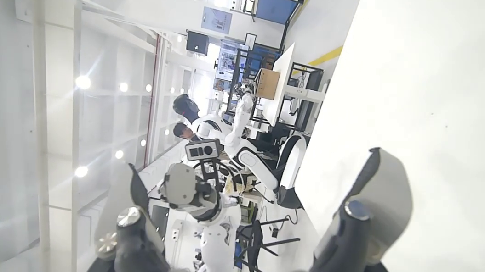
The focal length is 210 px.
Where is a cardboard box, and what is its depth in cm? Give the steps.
Pixel: (267, 78)
Endpoints: (262, 97), (269, 69)
Apparent size = sqrt((269 - 262)^2 + (97 - 69)^2) = 29 px
True size ≈ 21.7 cm
Depth = focal length * true size / apparent size = 210 * 21.7 / 29 = 157.1 cm
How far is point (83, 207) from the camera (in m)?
4.019
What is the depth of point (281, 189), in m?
2.066
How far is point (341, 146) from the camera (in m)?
0.451
